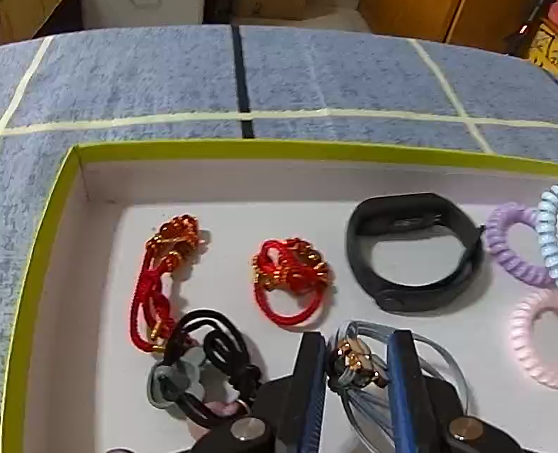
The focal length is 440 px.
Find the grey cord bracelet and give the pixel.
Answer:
(353, 364)

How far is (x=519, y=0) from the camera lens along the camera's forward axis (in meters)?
0.869

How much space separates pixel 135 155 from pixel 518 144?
0.824 ft

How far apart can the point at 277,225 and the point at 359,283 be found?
0.046 meters

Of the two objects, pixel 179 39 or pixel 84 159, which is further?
pixel 179 39

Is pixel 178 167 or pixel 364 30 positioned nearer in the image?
pixel 178 167

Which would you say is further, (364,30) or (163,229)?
(364,30)

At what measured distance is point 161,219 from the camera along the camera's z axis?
0.194 metres

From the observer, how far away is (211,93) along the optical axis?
0.263 m

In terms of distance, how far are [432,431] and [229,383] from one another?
83 mm

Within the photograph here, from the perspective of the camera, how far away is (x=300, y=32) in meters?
0.329

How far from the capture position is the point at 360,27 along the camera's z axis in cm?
153.8

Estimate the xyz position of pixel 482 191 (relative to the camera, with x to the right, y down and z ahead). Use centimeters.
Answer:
(10.8, -1.9, 21.5)

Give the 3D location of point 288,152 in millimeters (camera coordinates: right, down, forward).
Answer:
(4, -33, 193)

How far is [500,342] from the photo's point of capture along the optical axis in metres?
0.167

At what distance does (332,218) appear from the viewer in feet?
0.668

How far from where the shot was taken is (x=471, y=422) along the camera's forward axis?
2.88 inches

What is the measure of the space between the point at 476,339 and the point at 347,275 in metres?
0.063
